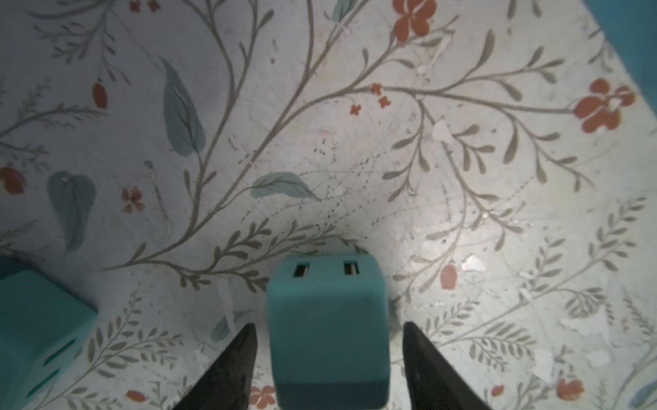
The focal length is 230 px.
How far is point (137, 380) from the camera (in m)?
0.11
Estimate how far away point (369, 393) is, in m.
0.08
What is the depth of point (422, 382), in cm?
7.6
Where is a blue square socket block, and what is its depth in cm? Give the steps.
Location: (327, 298)
Opposite edges: (269, 335), (388, 330)
Size in the image = √((388 − 269)² + (335 − 330)²) = 119 px
Physical size ≈ 3.8 cm
Depth = focal length × physical size / size in the image = 230 × 3.8 / 119 = 7.3 cm
